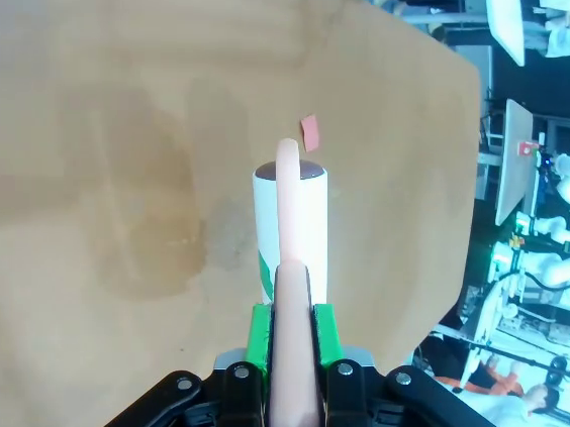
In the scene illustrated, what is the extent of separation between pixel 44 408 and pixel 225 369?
0.175 m

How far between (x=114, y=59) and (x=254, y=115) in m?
0.118

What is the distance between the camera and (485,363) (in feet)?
6.804

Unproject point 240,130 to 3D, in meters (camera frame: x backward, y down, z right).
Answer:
(-0.269, -0.062, -0.034)

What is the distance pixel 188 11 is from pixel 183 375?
0.221 meters

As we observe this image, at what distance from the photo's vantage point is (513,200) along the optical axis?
1.743 meters

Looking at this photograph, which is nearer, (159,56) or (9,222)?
(9,222)

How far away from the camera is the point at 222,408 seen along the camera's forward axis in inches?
3.47

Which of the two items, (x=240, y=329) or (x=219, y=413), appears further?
(x=240, y=329)

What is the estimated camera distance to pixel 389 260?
1.642 feet

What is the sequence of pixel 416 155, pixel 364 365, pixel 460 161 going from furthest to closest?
pixel 460 161 → pixel 416 155 → pixel 364 365

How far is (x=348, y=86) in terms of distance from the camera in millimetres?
359

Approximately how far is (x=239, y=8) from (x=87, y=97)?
0.437 feet

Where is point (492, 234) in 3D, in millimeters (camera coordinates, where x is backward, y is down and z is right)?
(-1614, 97, 1029)

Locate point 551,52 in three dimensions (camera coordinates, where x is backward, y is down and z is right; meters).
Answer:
(-1.900, -1.150, 1.851)

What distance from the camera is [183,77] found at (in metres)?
0.225

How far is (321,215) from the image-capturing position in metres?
0.198

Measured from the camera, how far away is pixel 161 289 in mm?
239

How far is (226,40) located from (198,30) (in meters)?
0.025

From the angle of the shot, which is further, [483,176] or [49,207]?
[483,176]

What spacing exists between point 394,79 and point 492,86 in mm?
4452

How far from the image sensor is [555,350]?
3.386 meters

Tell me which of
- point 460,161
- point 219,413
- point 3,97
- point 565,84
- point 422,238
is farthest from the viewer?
point 565,84
